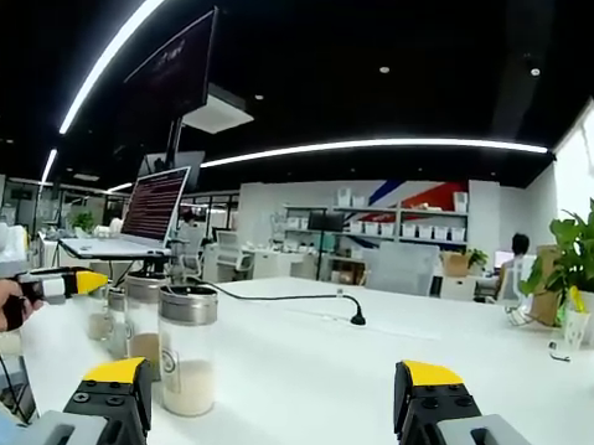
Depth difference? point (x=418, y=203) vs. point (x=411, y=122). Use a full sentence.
The depth offset of point (x=418, y=203) relative to point (x=411, y=122) is 161.8 cm.

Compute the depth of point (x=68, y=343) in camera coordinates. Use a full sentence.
The photo places point (x=68, y=343) at a depth of 23.2 cm.

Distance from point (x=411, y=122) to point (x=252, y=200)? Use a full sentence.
The vector from point (x=252, y=200) to point (x=411, y=122) has a length of 391.5 cm.

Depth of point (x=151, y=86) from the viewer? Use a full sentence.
The distance from the camera to point (x=151, y=86) is 70.1 cm.

